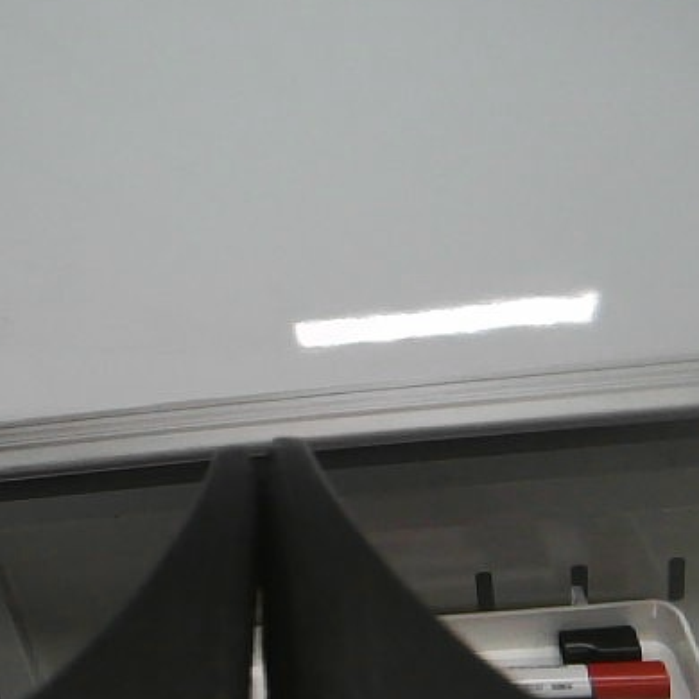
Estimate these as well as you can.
left-right and up-down from the gripper's centerline to the marker seen at (x=613, y=683): 14.3 cm right, then 21.2 cm down
the marker seen at (x=613, y=683) ahead of fingertips along the gripper's pointing direction: 17.6 cm
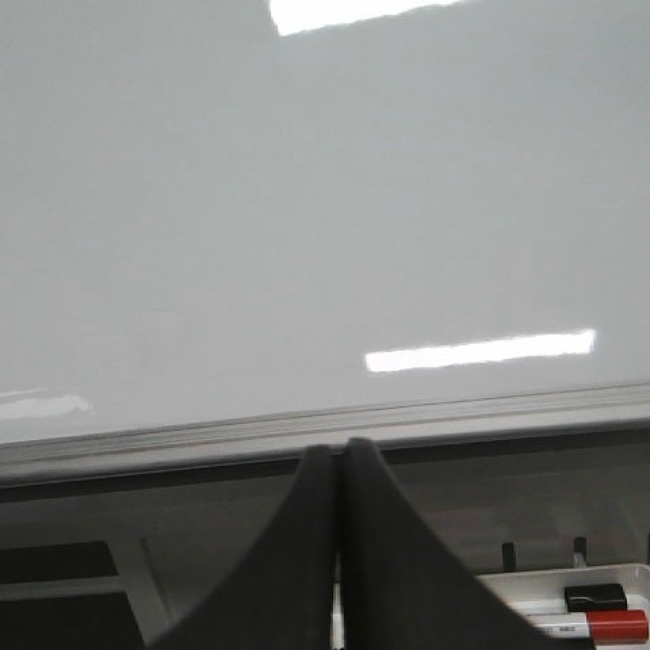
left-right and up-down from the gripper's centerline to the marker seen at (x=622, y=626): 15.2 cm right, then 21.3 cm down
the marker seen at (x=622, y=626) ahead of fingertips along the gripper's pointing direction: 17.5 cm
